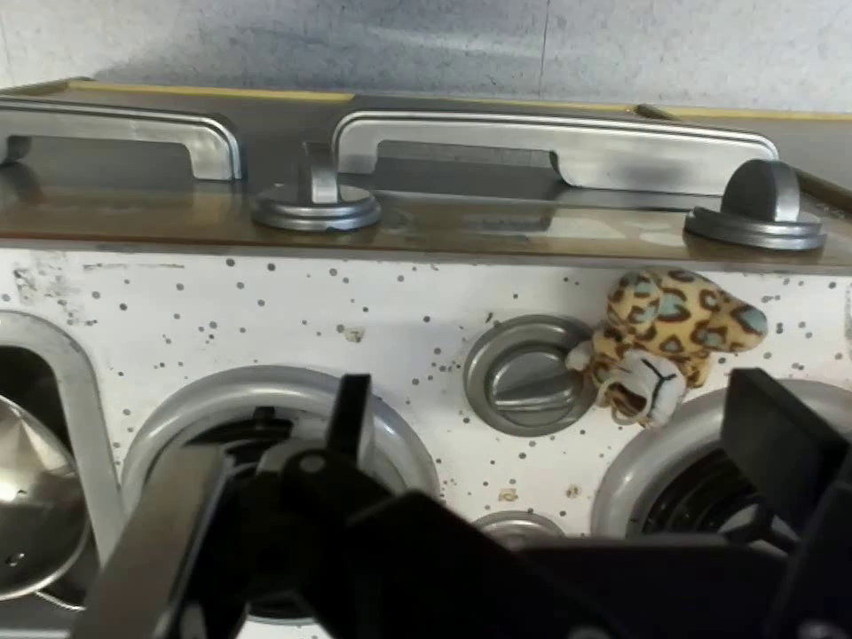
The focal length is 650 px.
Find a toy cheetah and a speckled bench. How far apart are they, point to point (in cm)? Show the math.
Toy cheetah: at (676, 323), depth: about 21.4 cm
Speckled bench: at (395, 310), depth: about 24.4 cm
Offset across the image: about 9.5 cm
Depth offset = 24.4 - 21.4 = 3.0 cm
Distance = sqrt(offset across the image^2 + depth offset^2) = sqrt(9.5^2 + 3.0^2) = 10.0 cm
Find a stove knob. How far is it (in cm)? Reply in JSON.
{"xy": [527, 387], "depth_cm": 25.2}
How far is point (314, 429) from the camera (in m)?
0.256
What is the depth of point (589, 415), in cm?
26.2
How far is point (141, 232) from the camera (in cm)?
24.7
